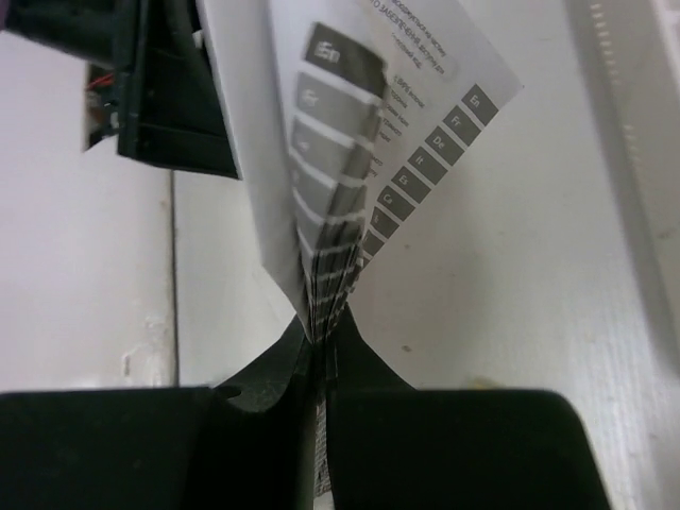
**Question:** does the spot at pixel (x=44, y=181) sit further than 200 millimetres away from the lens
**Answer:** yes

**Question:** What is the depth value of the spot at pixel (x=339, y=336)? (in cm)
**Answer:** I'd estimate 10.8 centimetres.

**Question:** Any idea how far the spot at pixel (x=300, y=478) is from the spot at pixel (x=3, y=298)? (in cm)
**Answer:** My estimate is 57.6 centimetres.

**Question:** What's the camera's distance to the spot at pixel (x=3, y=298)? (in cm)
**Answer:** It's about 48.8 centimetres away.

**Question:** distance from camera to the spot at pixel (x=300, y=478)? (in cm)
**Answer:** Somewhere near 6.5 centimetres.

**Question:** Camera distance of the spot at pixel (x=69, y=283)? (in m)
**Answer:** 0.440 metres, roughly.

